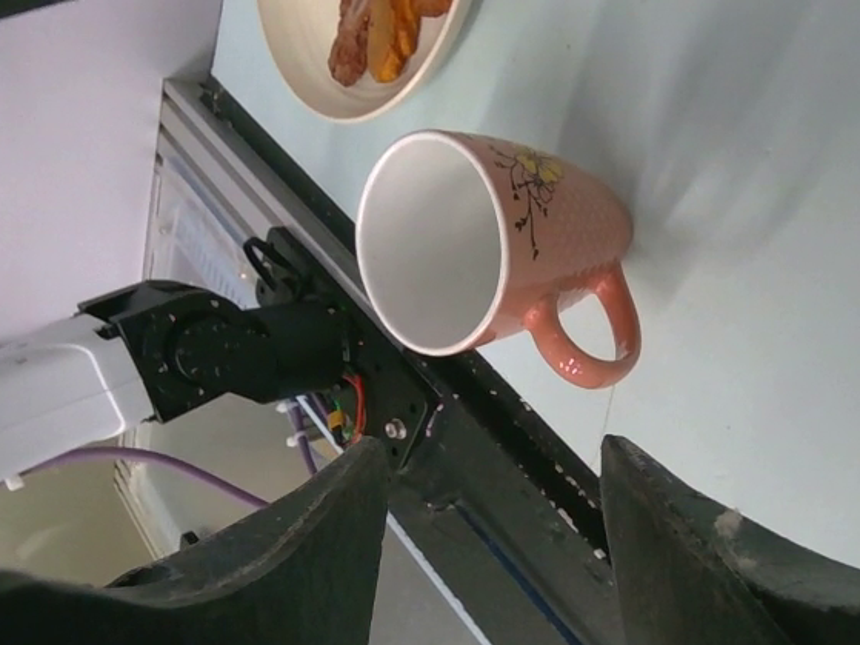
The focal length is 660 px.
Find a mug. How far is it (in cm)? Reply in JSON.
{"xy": [542, 247], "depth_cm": 23.1}
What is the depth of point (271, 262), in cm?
48.5
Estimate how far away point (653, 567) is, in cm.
9.9
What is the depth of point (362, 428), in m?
0.446
